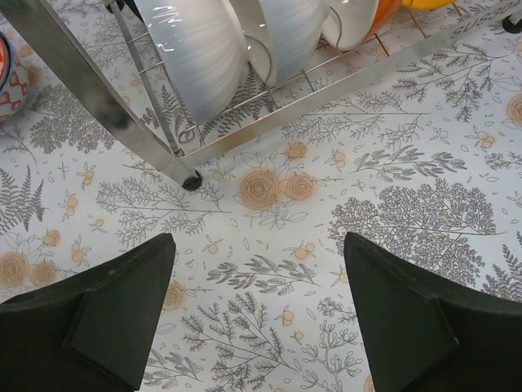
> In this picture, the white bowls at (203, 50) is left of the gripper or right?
Left.
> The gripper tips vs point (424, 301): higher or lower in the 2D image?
Higher.
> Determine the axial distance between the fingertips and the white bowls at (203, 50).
6 in.
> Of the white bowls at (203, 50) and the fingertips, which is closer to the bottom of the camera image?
The fingertips.
